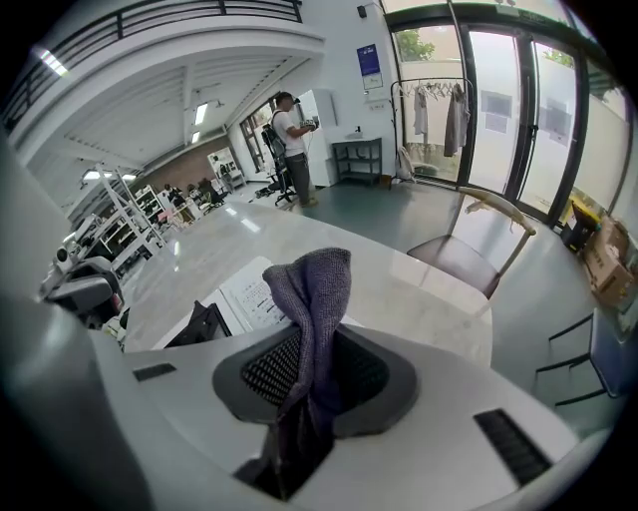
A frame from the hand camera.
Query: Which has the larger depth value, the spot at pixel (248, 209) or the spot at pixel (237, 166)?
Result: spot at pixel (237, 166)
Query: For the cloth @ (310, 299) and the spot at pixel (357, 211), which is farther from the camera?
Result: spot at pixel (357, 211)
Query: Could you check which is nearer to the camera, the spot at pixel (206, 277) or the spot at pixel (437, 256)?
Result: spot at pixel (206, 277)
